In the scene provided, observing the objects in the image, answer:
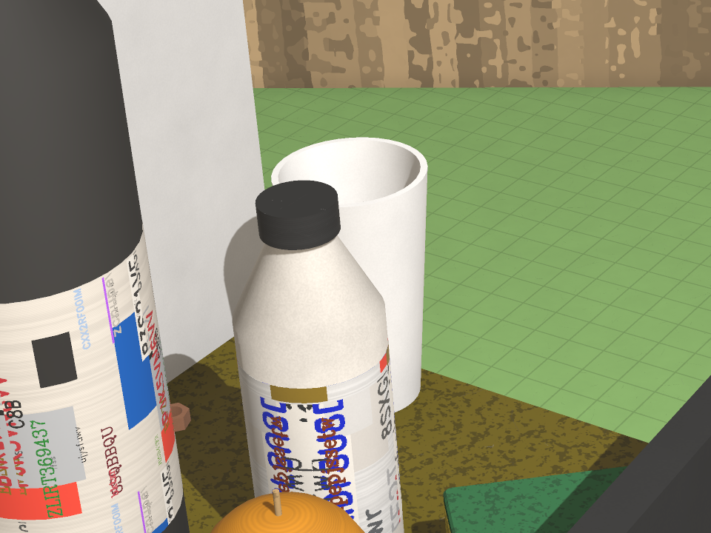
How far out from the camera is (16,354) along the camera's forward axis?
64.5 centimetres

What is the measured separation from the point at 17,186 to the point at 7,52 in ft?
0.15

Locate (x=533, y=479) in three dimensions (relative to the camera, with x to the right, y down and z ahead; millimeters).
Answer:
(69, 82, 726)

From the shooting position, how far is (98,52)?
62.3 centimetres

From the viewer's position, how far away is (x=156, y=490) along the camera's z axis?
0.70 metres

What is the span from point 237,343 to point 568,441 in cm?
17.8

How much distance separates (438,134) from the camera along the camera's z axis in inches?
122.40

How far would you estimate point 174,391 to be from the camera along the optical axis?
870mm

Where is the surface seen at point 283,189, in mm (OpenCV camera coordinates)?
(-26, -28, 691)

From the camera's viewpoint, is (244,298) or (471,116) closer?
(244,298)

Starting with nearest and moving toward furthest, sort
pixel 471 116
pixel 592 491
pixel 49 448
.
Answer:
pixel 49 448
pixel 592 491
pixel 471 116

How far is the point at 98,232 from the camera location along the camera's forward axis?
0.64 metres

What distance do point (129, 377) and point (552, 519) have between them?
166 millimetres

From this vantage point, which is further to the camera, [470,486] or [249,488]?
[249,488]

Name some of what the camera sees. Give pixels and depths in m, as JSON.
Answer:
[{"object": "bottle", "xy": [316, 363], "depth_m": 0.684}]

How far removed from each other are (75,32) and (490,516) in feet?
0.79

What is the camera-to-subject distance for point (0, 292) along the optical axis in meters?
0.63

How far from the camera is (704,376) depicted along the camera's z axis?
2412 mm
